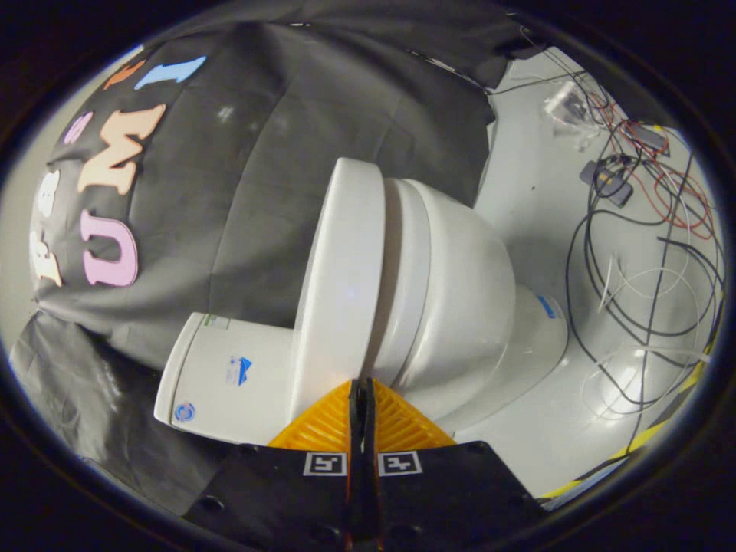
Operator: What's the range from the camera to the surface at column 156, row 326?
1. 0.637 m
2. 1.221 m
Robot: 1
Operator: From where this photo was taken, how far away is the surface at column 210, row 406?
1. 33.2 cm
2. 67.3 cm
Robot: 1
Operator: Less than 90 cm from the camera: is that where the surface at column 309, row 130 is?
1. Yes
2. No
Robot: 1
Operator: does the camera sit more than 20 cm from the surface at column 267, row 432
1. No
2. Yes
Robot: 2
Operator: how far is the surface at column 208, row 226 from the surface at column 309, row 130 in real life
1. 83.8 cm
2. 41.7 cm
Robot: 2
